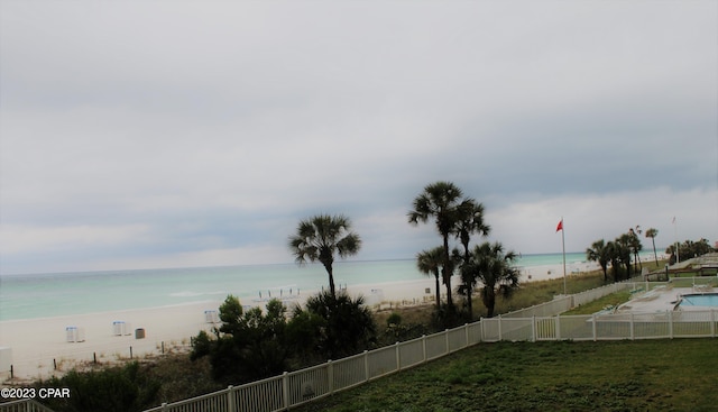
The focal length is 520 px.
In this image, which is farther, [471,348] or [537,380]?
[471,348]

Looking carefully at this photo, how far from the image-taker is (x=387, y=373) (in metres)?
14.3

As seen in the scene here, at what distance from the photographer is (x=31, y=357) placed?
85.0 ft

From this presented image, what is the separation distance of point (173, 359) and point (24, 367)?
23.2 feet

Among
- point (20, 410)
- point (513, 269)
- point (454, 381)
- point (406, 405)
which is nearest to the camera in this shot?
point (20, 410)

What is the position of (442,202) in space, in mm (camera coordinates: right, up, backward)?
(4086, 165, -25375)

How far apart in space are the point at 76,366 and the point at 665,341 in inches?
837

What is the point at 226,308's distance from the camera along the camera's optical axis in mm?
15000

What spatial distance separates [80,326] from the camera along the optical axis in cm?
4400

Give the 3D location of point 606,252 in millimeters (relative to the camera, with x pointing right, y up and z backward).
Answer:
(23726, -4412, -49781)

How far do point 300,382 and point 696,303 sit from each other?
78.8 ft

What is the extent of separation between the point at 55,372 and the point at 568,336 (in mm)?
19154

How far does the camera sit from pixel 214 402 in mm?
9516

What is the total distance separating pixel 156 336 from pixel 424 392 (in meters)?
26.6

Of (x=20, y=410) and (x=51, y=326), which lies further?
(x=51, y=326)

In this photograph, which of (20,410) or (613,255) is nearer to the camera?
(20,410)

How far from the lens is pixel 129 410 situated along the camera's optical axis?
10656mm

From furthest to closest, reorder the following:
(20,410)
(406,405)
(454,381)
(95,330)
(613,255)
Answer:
1. (613,255)
2. (95,330)
3. (454,381)
4. (406,405)
5. (20,410)

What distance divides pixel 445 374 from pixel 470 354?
3.83m

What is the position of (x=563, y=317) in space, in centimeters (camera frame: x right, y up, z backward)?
(700, -379, -1773)

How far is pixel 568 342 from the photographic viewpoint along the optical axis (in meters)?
17.2

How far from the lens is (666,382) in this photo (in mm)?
10562

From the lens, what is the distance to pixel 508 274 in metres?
25.2
